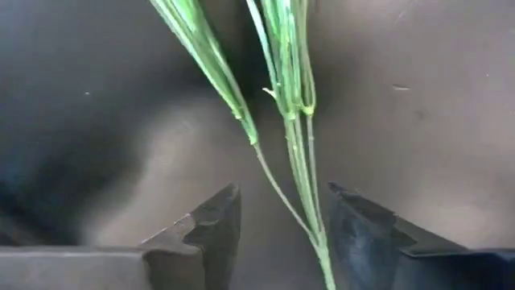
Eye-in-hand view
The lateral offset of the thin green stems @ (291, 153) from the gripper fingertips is 0.6 cm right.
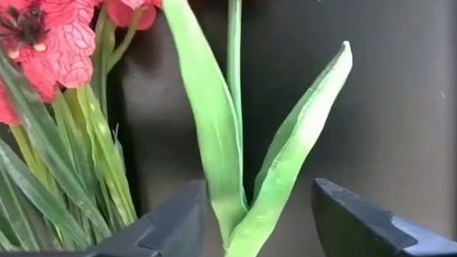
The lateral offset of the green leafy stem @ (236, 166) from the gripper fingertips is 1.1 cm left.
